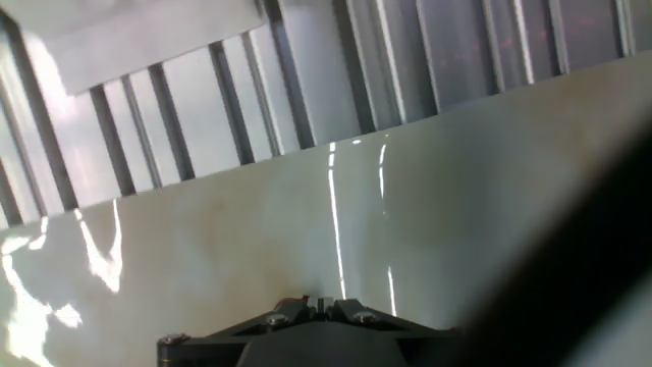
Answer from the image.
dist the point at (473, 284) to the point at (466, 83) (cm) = 13
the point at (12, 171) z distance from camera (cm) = 29
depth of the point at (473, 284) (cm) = 31
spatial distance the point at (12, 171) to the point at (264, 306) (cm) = 18
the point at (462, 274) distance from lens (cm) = 30
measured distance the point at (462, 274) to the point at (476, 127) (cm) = 10
